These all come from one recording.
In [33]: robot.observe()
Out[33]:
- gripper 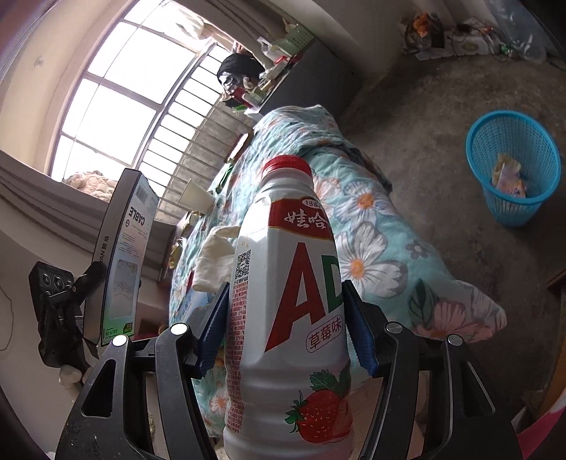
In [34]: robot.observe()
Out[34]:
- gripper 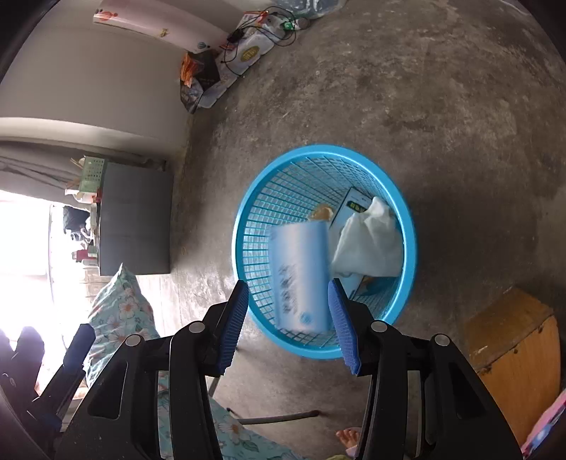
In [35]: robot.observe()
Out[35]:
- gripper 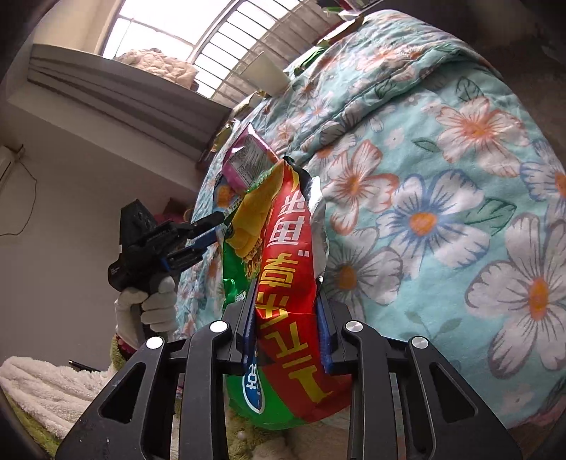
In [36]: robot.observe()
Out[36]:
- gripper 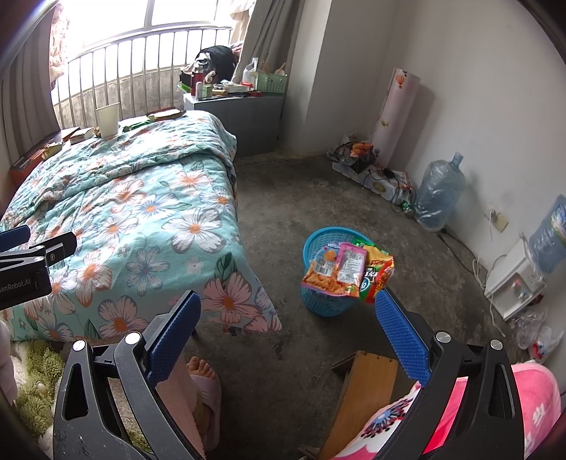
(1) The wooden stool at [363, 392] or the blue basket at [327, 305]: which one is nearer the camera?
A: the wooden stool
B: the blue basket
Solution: A
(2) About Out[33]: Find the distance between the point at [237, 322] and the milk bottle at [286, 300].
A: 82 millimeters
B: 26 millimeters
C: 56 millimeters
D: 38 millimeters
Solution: B
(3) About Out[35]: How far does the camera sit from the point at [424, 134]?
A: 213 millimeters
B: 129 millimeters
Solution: B
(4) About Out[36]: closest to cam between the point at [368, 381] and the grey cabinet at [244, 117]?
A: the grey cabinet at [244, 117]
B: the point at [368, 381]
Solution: B
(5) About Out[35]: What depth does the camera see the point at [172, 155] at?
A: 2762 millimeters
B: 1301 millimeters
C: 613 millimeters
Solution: B
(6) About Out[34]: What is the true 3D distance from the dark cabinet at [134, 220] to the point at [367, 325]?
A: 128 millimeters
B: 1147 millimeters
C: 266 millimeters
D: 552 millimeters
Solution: B
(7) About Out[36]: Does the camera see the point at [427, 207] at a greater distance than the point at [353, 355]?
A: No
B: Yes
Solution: B
